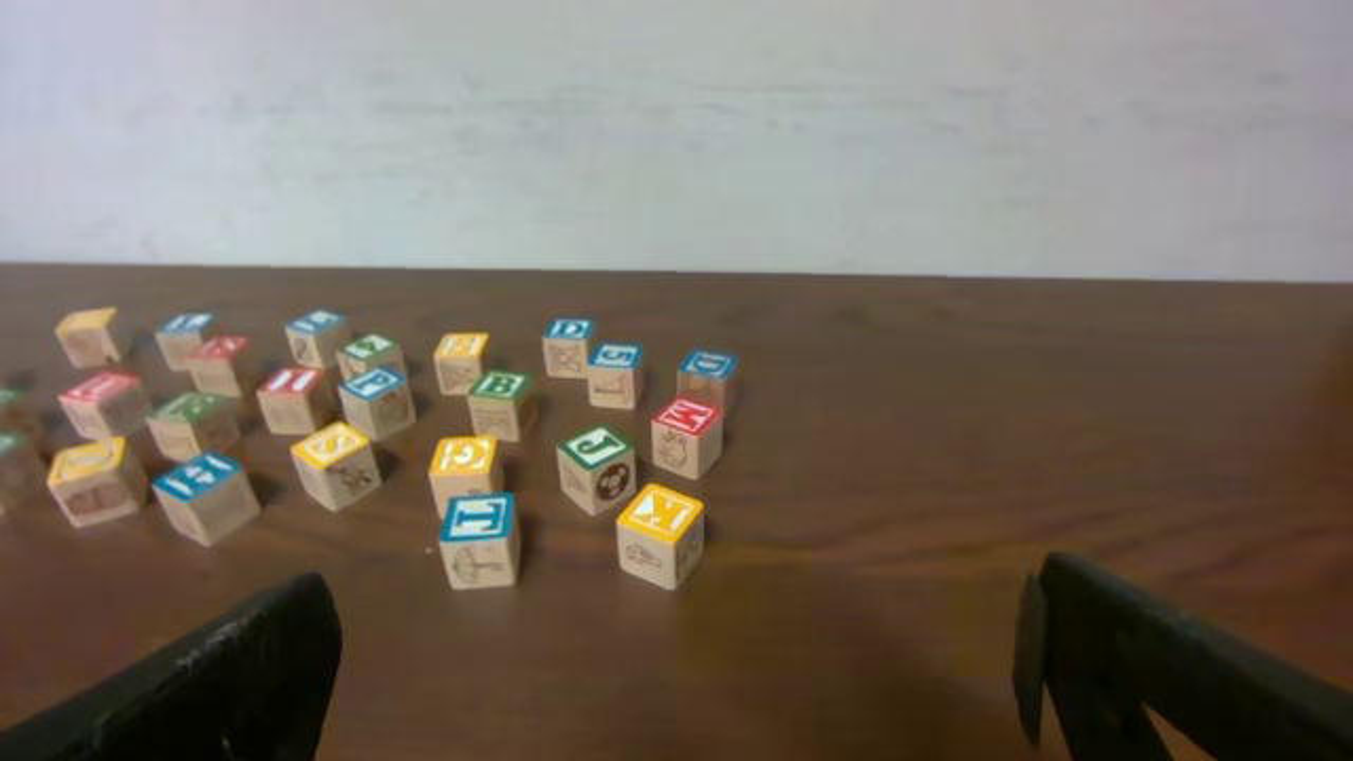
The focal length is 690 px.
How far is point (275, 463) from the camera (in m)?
0.390
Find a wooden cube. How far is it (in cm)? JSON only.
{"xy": [480, 537], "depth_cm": 29.7}
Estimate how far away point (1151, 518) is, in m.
0.346
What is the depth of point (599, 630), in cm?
29.2
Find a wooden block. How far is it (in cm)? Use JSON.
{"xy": [330, 455], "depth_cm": 34.9}
